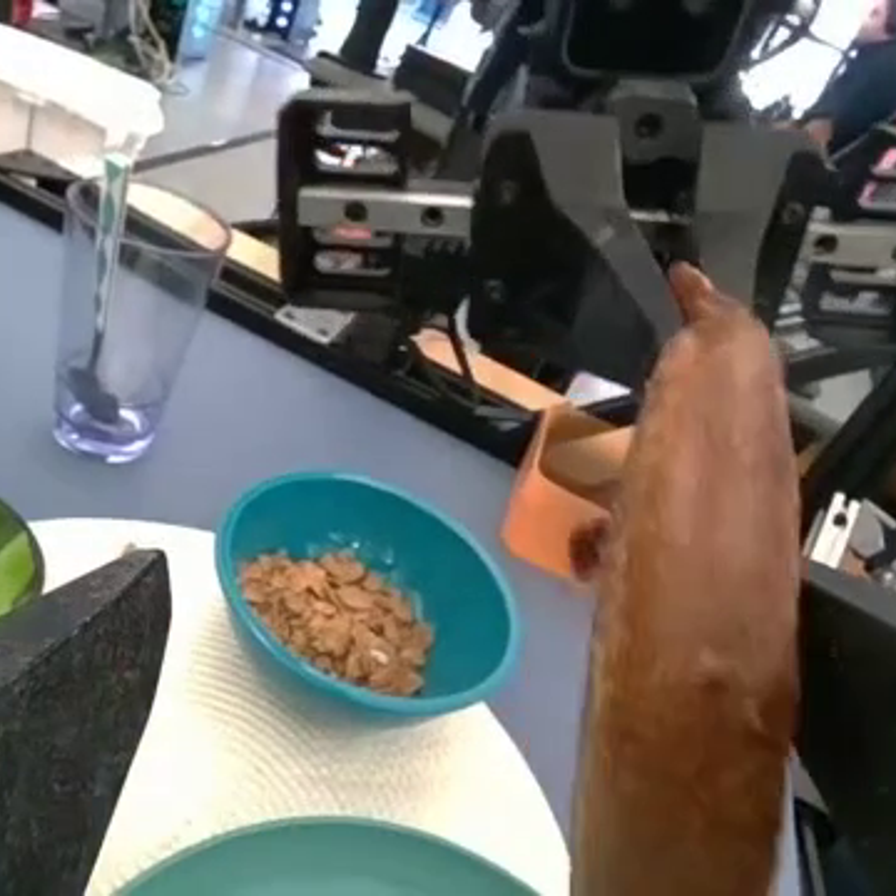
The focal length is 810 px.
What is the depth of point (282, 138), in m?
0.204
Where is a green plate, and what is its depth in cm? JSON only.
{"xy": [302, 857], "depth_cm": 30.9}
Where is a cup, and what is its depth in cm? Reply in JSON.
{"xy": [140, 272], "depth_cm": 41.5}
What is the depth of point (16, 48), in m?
1.806
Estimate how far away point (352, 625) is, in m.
0.414
